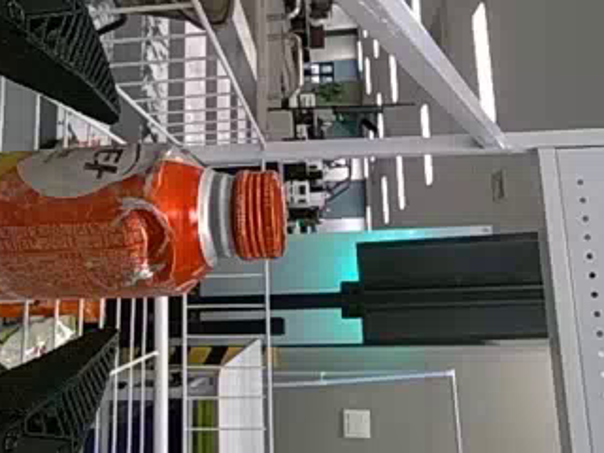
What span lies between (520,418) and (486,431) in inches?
6.41

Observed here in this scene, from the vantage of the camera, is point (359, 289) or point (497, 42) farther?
point (497, 42)

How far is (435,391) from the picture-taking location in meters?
1.886

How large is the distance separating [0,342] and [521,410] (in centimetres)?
211.6

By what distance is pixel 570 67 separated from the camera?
2696mm

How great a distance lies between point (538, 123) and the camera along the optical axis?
303.2 cm

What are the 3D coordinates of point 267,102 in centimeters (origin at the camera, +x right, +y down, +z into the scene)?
(-58.4, -204.4, 672.6)

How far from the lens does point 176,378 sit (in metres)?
1.428

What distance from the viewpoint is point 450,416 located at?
186.2 centimetres

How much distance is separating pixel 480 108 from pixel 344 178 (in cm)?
828.5

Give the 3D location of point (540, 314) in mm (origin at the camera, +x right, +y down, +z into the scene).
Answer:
(725, 268, 1275)

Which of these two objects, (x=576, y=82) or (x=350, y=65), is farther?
(x=350, y=65)

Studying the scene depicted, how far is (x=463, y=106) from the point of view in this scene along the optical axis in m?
0.276

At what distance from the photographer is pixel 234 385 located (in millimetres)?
1111

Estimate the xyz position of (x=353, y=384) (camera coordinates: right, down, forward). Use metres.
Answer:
(0.240, 0.738, 1.926)

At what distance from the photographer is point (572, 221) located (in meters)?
0.360

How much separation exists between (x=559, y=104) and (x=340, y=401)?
7.918 feet

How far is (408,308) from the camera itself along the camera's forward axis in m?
1.286

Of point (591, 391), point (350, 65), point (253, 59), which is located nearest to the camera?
point (591, 391)

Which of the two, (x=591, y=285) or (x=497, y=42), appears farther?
(x=497, y=42)

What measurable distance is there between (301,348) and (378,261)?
0.864 meters

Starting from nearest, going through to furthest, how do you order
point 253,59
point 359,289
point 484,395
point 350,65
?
point 359,289 < point 484,395 < point 253,59 < point 350,65

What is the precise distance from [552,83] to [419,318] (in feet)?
8.073
